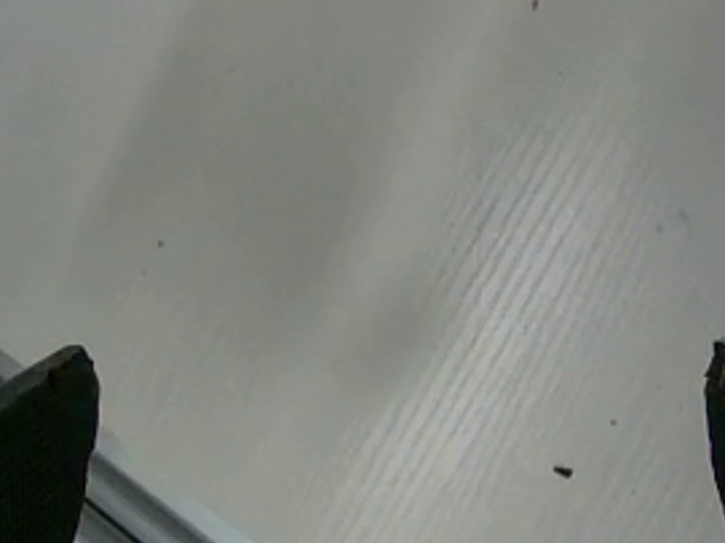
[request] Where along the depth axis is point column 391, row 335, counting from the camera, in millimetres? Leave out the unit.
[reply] 350
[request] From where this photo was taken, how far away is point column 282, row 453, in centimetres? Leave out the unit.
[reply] 36.7
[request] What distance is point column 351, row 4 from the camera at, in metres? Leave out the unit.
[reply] 0.362
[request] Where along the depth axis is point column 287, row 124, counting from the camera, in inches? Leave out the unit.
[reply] 14.6
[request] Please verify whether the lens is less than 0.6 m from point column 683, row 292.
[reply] yep
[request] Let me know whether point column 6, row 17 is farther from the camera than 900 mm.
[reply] nope
